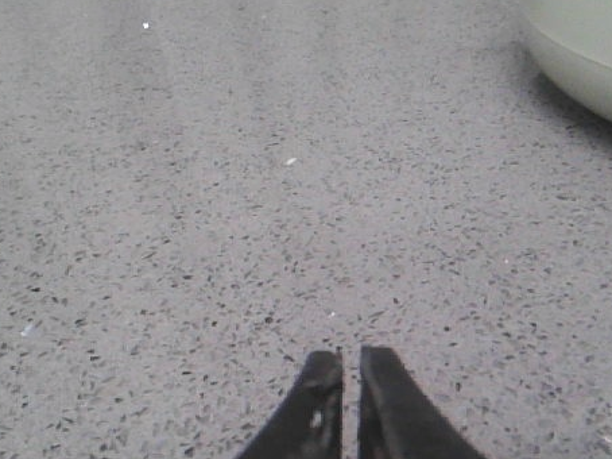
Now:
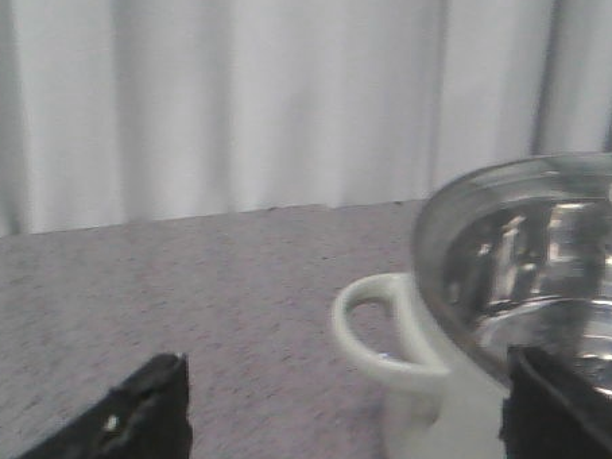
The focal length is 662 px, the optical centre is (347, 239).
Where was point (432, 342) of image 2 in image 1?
out of view
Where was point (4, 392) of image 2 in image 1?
[108, 31]
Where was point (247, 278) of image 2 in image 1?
out of view
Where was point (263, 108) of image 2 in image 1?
out of view
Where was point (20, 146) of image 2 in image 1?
out of view
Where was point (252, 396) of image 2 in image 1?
[359, 41]
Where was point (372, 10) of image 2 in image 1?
out of view
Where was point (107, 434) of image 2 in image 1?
on the gripper
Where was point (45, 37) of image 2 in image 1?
out of view
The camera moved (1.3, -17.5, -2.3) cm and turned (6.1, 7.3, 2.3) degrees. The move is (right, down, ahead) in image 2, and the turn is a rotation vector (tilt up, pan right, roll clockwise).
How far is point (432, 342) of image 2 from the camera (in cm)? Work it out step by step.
Same point in image 1: out of view, so can't triangulate
Depth by eye ≈ 26.5 cm
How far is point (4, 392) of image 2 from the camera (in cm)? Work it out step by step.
Same point in image 1: (108, 31)
Lens distortion: small
Corrected for the turn = (108, 31) rotated by (-6.1, -7.3, -2.3) degrees = (8, 108)
Disparity in y = 108 − 392 = -284 px
Pixels from centre = 108 − 239 = -131 px
Depth = (focal length × move down − pixels from centre × move ahead) / disparity = (662 × (-17.5) − (-131) × (-2.3)) / (-284) = (-11585 − 301.3) / (-284) = -11886.3 / (-284) = 41.9 cm
